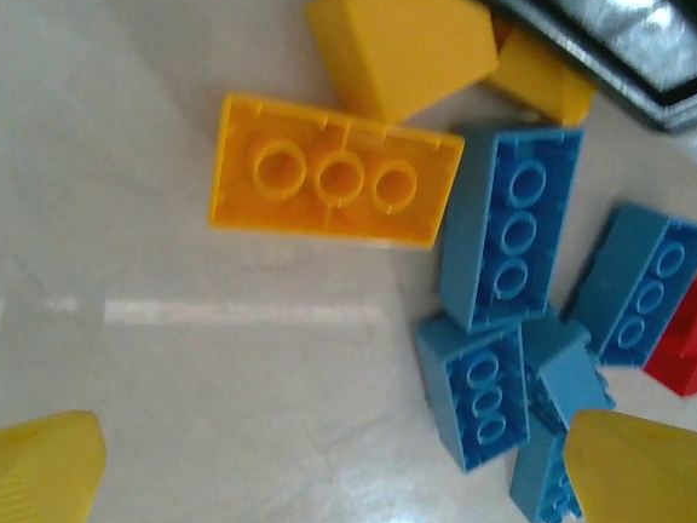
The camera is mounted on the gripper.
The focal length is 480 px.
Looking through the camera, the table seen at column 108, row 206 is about twelve centimetres away.
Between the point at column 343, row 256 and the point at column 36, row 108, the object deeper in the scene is the point at column 343, row 256.
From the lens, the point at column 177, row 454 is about seventeen centimetres away.
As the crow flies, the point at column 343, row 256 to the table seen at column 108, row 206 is seven centimetres.
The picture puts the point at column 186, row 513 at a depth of eighteen centimetres.
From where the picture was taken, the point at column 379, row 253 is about sixteen centimetres away.
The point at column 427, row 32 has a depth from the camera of ten centimetres.
